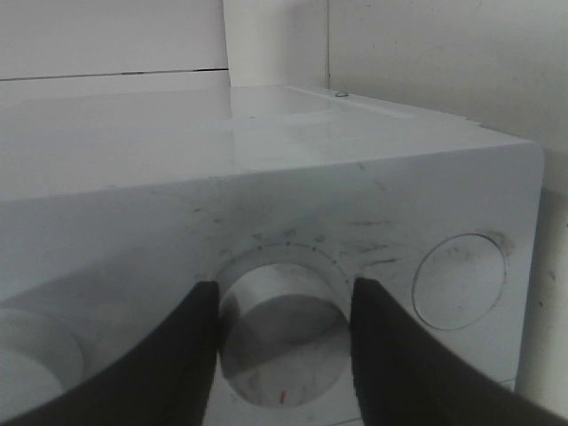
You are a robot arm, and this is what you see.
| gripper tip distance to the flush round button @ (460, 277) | 7 cm |
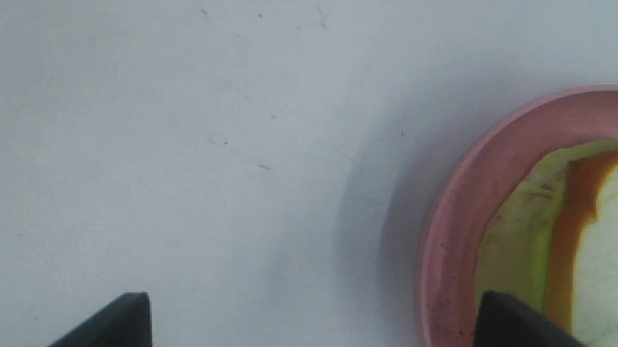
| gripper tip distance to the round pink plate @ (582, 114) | 22 cm |
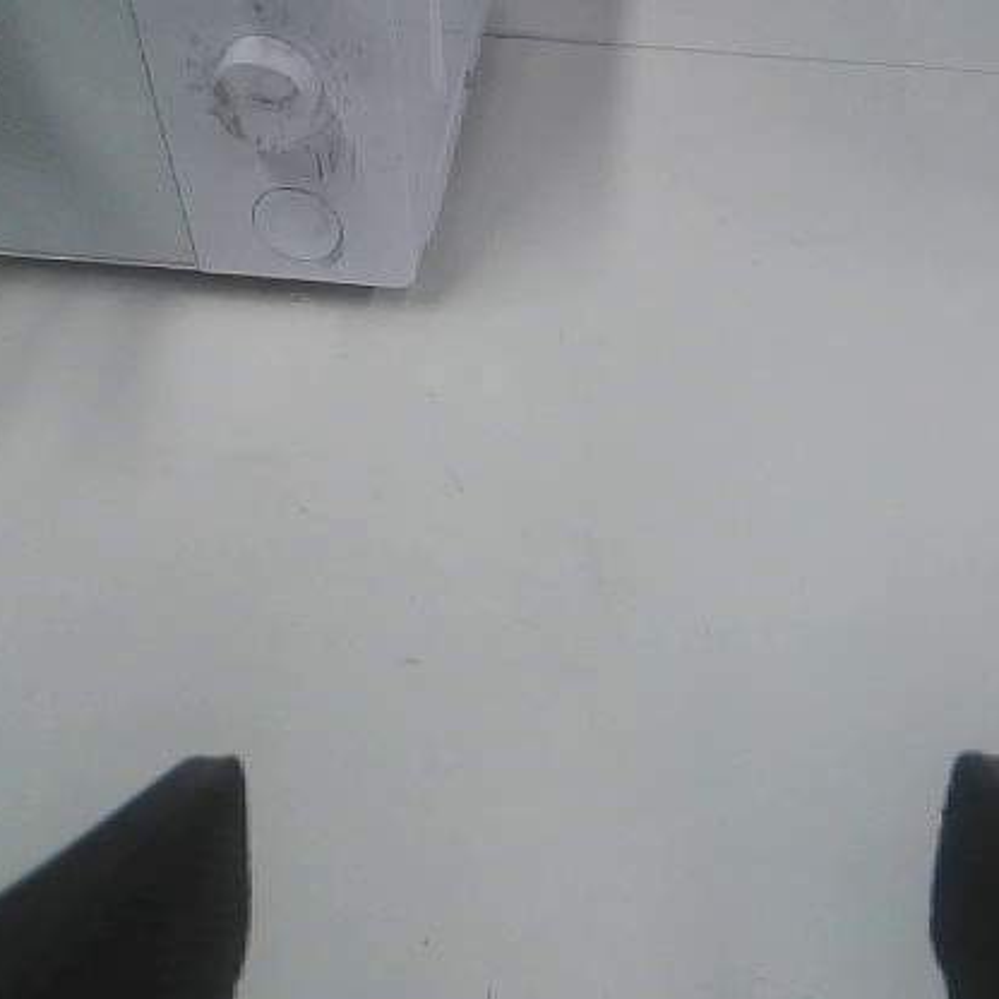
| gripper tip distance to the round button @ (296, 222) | 42 cm |
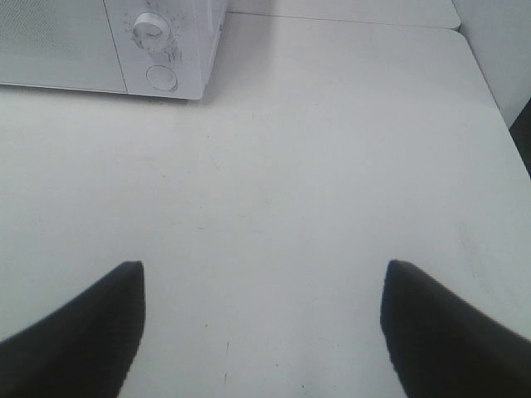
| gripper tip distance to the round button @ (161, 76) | 42 cm |
